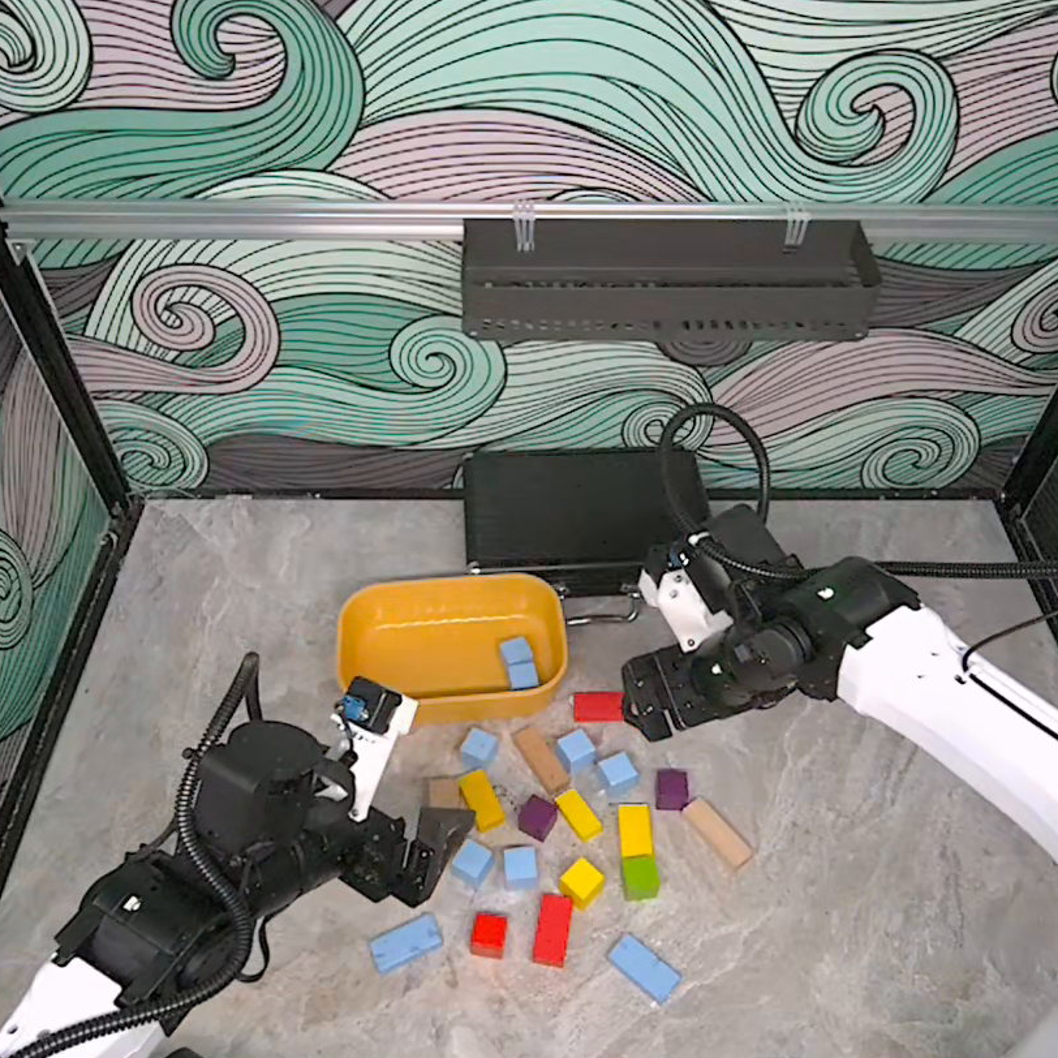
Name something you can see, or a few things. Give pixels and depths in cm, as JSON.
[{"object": "yellow cube", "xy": [583, 882], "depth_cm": 88.3}, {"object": "red long block", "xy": [553, 929], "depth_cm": 87.4}, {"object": "black ribbed case", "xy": [573, 473], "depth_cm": 120.9}, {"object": "yellow block", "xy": [586, 824], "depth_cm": 93.8}, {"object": "red cube", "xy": [486, 933], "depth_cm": 85.9}, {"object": "purple cube", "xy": [536, 814], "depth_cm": 93.0}]
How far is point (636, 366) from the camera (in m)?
1.146
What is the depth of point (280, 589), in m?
1.159
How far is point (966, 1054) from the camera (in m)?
0.809
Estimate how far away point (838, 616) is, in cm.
57.5
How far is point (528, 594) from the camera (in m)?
1.050
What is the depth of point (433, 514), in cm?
122.8
